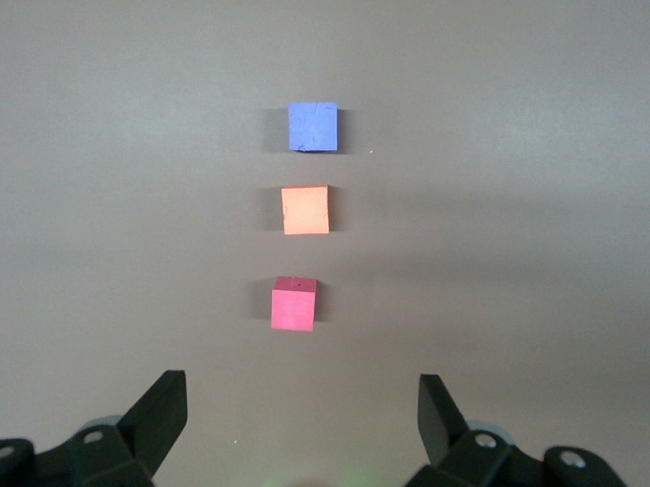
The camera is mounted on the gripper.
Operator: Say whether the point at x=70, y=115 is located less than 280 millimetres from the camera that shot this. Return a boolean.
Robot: false
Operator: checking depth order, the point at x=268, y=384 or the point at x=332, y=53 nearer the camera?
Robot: the point at x=332, y=53
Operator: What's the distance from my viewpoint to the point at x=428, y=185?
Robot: 574 millimetres
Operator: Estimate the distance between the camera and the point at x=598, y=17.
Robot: 526 millimetres
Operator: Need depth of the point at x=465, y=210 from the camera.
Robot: 583 millimetres
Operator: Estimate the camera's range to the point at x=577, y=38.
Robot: 531 millimetres
